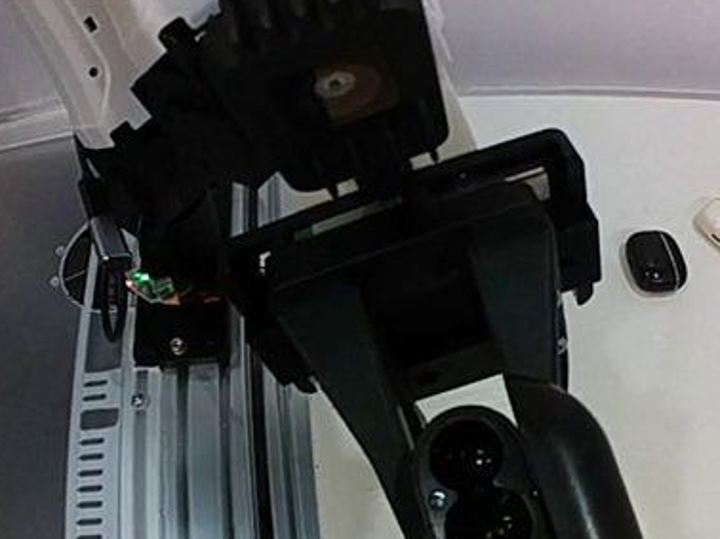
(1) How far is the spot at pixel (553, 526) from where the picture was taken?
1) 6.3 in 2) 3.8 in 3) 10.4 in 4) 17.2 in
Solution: 2) 3.8 in
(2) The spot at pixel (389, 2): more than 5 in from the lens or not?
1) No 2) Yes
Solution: 1) No
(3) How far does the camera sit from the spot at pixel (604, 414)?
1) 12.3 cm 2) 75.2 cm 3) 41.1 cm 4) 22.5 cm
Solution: 3) 41.1 cm
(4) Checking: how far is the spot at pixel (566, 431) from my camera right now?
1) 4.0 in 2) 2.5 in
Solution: 1) 4.0 in
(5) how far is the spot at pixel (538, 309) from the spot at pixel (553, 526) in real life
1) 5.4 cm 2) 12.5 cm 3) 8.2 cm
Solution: 1) 5.4 cm
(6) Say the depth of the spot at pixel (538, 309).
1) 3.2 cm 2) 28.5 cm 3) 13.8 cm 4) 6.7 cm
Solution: 3) 13.8 cm
